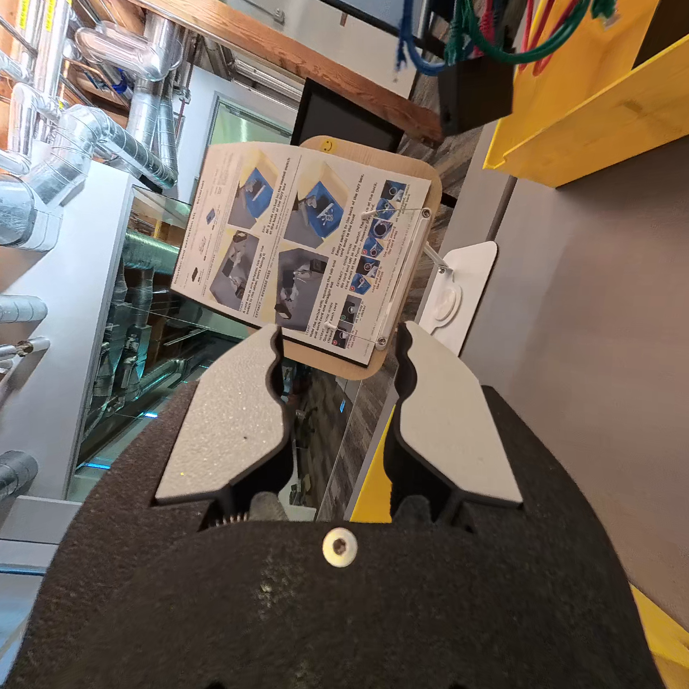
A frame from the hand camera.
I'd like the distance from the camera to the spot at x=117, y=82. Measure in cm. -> Looks like 266.6 centimeters.
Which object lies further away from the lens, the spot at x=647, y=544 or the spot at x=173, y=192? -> Farther: the spot at x=173, y=192
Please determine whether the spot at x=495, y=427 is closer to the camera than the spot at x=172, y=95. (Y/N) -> Y
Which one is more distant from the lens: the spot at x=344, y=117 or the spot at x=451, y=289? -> I'd go with the spot at x=344, y=117.
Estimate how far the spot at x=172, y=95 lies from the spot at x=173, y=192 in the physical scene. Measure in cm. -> Approximately 106.0 centimeters.
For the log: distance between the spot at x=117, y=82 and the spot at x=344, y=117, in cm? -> Around 328.0 centimeters, point to point.
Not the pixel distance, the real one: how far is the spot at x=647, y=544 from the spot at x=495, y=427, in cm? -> Around 25.4 centimeters, point to point.
